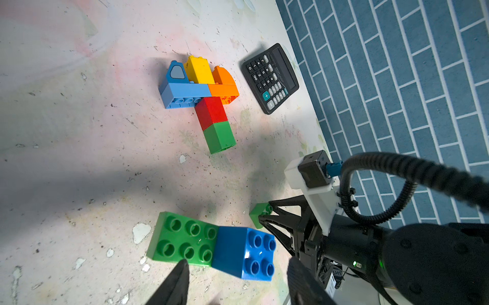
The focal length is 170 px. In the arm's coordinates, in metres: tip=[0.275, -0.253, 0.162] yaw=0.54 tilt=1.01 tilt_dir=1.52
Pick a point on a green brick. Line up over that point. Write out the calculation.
Green brick: pixel (218, 137)
Where the gripper would land: (194, 250)
Offset right in the image ≈ 0.062 m
Offset up in the image ≈ 0.133 m
Image right, in the arm's axes = (cos(yaw), sin(yaw)) = (cos(0.54), sin(0.54)) = (0.858, 0.514)
Image up, in the arm's axes = (-sin(yaw), cos(yaw)) = (-0.514, 0.858)
Move = offset right × image right + offset up × image up = 0.062 × (0.858, 0.514) + 0.133 × (-0.514, 0.858) = (-0.015, 0.146) m
New position = tip + move = (0.275, -0.253) + (-0.015, 0.146) = (0.260, -0.107) m
Length of the move = √((-0.015)² + 0.146²) = 0.147 m
Already lined up (within 0.02 m)? 0.147 ≥ 0.02, so no
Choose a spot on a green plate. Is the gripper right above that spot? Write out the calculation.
Green plate: pixel (182, 239)
Where the gripper would land: (194, 250)
Offset right in the image ≈ -0.009 m
Offset up in the image ≈ 0.008 m
Image right, in the arm's axes = (cos(yaw), sin(yaw)) = (cos(0.54), sin(0.54)) = (0.858, 0.514)
Image up, in the arm's axes = (-sin(yaw), cos(yaw)) = (-0.514, 0.858)
Move = offset right × image right + offset up × image up = -0.009 × (0.858, 0.514) + 0.008 × (-0.514, 0.858) = (-0.012, 0.002) m
New position = tip + move = (0.275, -0.253) + (-0.012, 0.002) = (0.263, -0.251) m
Length of the move = √((-0.012)² + 0.002²) = 0.012 m
Lined up (within 0.02 m)? 0.012 < 0.02, so yes
